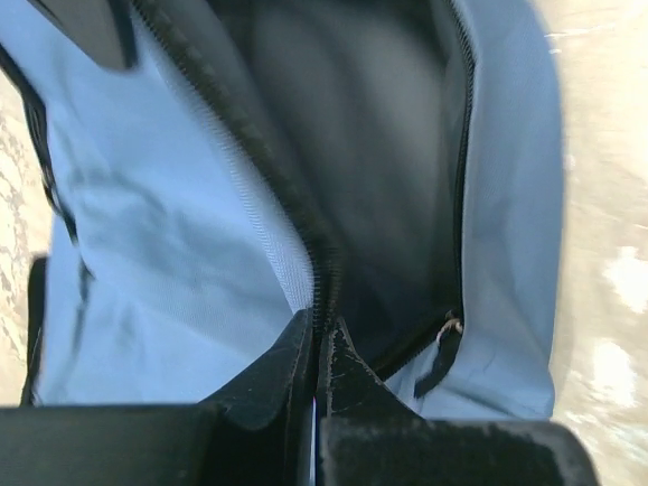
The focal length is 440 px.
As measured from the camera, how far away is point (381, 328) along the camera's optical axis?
234 mm

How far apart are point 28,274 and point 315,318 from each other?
425 mm

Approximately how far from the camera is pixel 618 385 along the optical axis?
0.735ft

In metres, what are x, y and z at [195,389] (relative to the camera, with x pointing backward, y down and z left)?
(-0.290, 0.097, 0.085)

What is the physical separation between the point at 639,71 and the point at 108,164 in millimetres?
315

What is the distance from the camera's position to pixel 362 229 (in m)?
0.250

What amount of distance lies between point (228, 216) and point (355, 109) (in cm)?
9.7

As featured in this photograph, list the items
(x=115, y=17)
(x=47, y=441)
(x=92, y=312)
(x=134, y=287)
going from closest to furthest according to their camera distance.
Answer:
(x=47, y=441), (x=115, y=17), (x=134, y=287), (x=92, y=312)

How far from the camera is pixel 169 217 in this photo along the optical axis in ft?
0.958

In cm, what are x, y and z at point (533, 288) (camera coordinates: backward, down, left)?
(-22.8, 2.4, -11.3)

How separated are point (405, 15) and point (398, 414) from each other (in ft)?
0.790

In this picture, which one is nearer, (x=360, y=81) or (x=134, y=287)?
(x=360, y=81)

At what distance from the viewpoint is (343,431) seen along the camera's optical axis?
0.107 feet

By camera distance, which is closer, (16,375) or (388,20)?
(388,20)

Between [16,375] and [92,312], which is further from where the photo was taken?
[16,375]

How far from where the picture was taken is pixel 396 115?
242 mm

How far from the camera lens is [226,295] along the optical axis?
276 mm

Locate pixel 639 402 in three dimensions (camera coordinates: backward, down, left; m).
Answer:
(-0.221, 0.085, -0.168)

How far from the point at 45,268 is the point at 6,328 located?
11.9 centimetres

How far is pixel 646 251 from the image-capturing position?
0.209 m

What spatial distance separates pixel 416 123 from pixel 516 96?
0.171 ft

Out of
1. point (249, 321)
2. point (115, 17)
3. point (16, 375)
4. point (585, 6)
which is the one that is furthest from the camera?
point (16, 375)

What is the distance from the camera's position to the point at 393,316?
0.238 m
